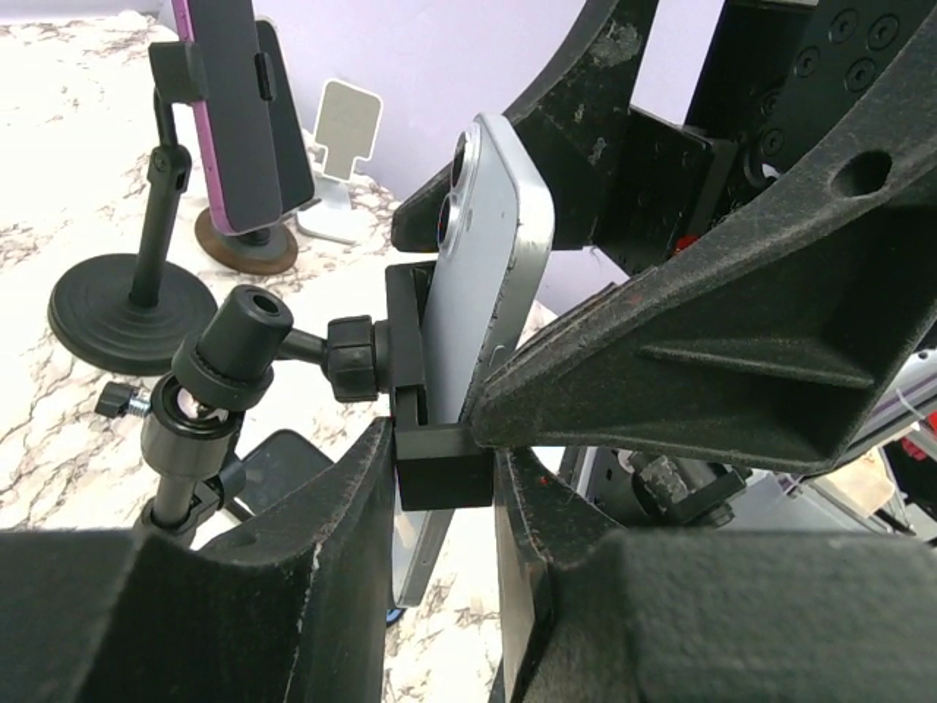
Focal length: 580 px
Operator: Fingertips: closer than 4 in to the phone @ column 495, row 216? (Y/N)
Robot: Y
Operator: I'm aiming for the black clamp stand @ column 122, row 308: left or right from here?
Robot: Going by the photo, left.
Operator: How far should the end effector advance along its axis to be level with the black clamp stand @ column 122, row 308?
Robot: I'd say 21.0 cm.
